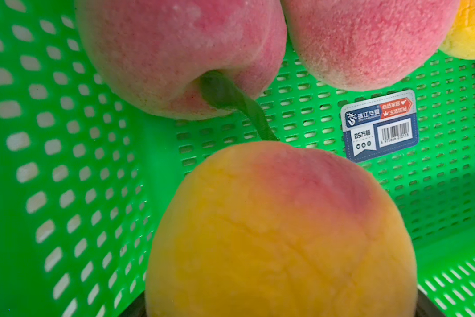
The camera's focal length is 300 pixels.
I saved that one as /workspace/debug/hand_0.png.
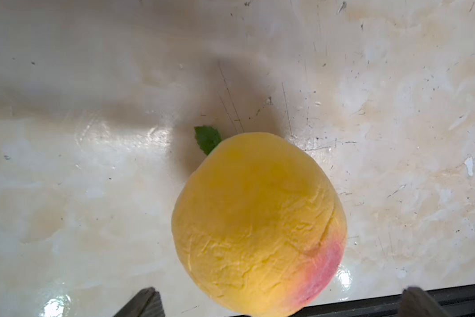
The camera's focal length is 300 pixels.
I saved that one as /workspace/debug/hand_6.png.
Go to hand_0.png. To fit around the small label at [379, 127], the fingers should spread 3.4 centimeters.
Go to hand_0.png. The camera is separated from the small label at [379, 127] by 18.2 centimeters.
